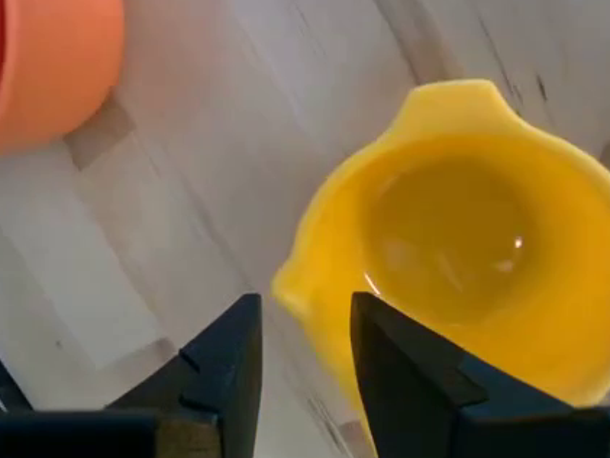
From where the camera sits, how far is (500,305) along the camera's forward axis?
13.5cm

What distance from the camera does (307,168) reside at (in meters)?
0.145

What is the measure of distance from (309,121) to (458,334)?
75 millimetres

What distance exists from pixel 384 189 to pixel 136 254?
0.094 m

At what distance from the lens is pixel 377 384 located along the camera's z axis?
8.8 cm

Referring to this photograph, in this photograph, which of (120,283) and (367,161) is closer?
(367,161)

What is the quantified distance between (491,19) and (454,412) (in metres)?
0.101

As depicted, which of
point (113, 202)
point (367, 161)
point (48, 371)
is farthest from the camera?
point (48, 371)

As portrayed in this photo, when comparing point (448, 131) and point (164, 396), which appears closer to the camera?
point (164, 396)

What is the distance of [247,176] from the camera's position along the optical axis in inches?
5.93

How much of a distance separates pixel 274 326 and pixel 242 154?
0.199 feet

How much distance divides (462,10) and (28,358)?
216 mm

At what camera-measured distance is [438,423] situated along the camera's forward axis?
6.6cm

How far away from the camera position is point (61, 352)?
196 millimetres

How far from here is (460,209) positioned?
0.133 meters

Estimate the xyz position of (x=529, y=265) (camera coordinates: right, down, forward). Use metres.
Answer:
(0.060, 0.010, 0.130)

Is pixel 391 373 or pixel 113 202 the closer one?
pixel 391 373

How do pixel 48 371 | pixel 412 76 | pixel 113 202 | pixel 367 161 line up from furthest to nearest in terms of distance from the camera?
pixel 48 371, pixel 113 202, pixel 412 76, pixel 367 161

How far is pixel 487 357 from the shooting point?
12.6 centimetres

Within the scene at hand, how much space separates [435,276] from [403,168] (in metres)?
0.033

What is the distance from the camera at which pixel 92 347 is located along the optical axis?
0.624ft

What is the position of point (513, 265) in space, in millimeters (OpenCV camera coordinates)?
(57, 10, 133)

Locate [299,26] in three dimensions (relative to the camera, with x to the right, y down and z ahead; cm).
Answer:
(-0.2, -5.7, 13.3)
